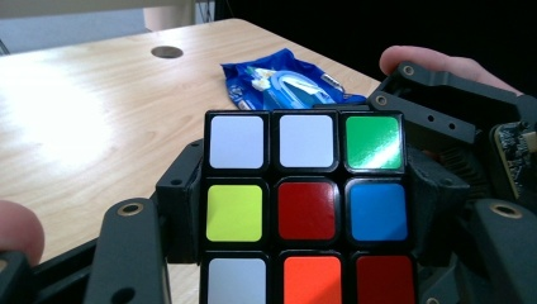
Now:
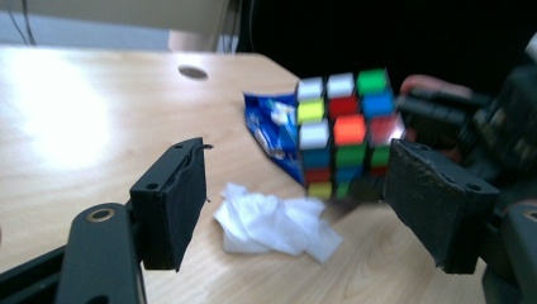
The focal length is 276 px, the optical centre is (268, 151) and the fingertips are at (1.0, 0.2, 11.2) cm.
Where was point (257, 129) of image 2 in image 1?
[240, 99]
